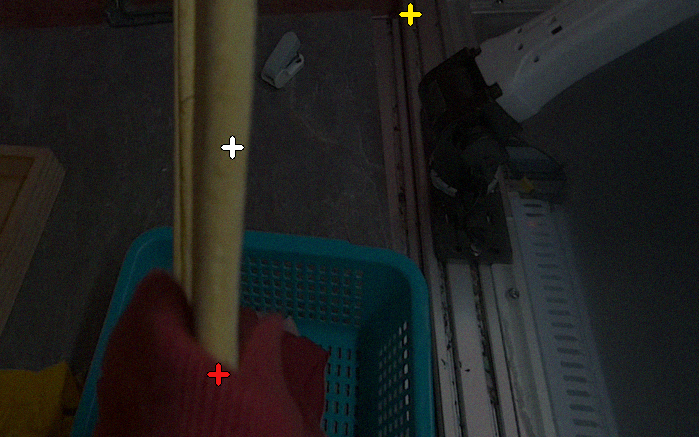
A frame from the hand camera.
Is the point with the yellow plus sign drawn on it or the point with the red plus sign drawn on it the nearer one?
The point with the red plus sign drawn on it.

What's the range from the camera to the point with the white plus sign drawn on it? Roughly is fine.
Around 63 mm.

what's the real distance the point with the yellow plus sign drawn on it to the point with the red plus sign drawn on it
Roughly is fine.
Around 786 mm.

